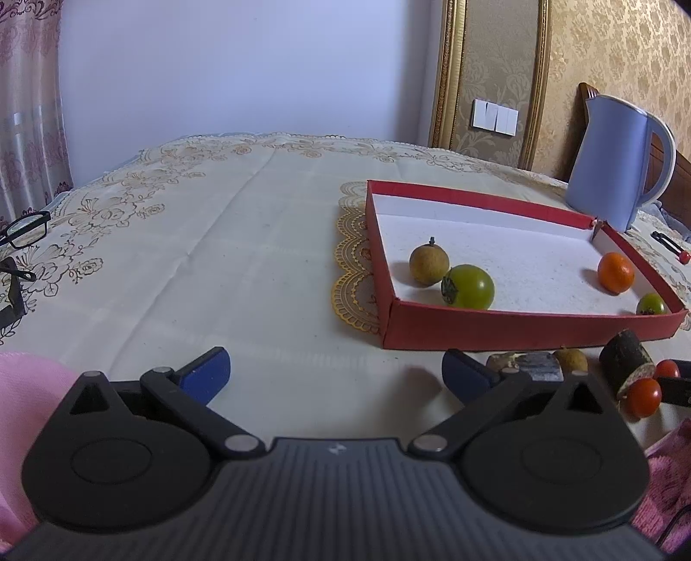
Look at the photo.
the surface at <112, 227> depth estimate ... 10.8 inches
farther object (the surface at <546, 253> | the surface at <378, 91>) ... the surface at <378, 91>
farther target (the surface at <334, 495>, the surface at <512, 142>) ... the surface at <512, 142>
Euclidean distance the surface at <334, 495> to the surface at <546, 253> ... 13.1 inches
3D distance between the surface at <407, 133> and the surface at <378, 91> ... 6.5 inches
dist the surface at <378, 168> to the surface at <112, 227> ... 14.6 inches
